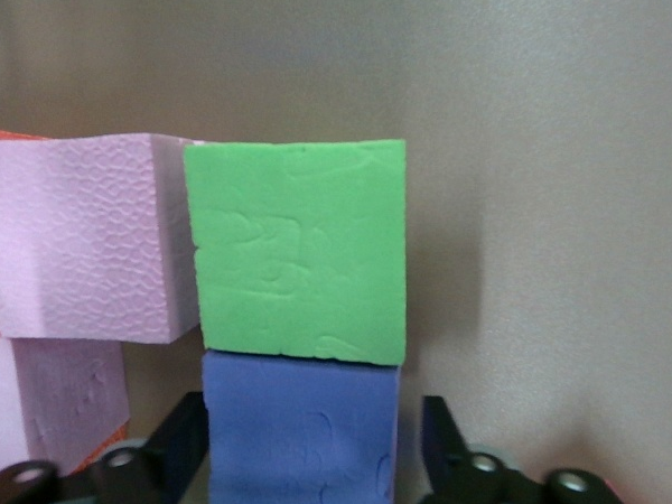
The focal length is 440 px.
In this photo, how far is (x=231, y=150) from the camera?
0.12 m

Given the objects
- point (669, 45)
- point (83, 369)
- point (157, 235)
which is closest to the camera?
point (157, 235)

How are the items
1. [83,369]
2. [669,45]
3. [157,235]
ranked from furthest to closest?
[83,369]
[669,45]
[157,235]

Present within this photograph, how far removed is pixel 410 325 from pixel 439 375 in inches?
0.98

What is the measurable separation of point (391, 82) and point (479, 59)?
0.03 m

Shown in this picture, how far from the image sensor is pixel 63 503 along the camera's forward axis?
0.10 meters

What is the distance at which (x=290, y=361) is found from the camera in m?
0.12

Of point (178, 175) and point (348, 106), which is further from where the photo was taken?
point (348, 106)

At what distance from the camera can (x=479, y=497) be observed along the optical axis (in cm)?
9.3

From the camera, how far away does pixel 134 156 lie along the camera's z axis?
0.12 meters

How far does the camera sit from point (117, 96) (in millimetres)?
180

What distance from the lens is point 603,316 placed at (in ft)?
0.54

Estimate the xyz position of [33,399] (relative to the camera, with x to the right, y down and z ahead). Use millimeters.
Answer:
(-102, 50, 146)

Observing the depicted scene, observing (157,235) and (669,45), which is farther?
(669,45)

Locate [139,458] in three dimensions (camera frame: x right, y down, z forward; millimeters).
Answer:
(-50, 53, 110)

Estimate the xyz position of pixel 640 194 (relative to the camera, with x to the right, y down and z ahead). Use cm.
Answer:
(11.0, -2.1, 15.4)

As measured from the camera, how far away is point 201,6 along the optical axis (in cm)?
16.9

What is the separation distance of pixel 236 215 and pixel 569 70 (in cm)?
12.6

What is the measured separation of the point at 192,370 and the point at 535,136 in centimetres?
17.3

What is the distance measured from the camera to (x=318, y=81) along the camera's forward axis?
0.17m

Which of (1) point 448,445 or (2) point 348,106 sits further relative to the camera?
(2) point 348,106

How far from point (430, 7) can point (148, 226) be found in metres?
0.12

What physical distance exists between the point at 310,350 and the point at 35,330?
8.4 centimetres
